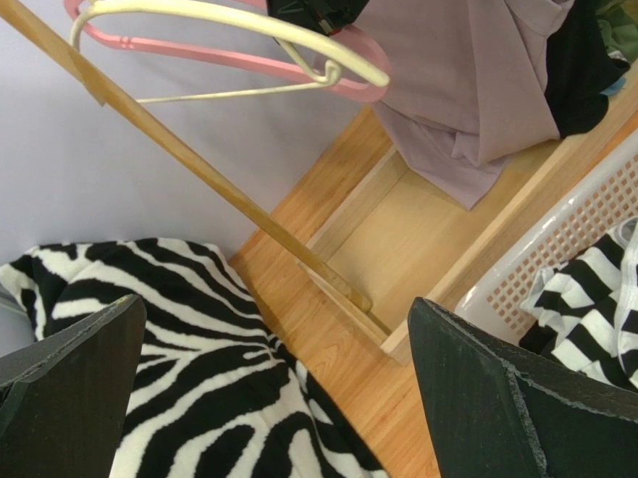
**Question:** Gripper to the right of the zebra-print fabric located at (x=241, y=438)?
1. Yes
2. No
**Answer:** 1

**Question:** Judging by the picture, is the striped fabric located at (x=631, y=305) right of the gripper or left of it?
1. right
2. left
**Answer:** 1

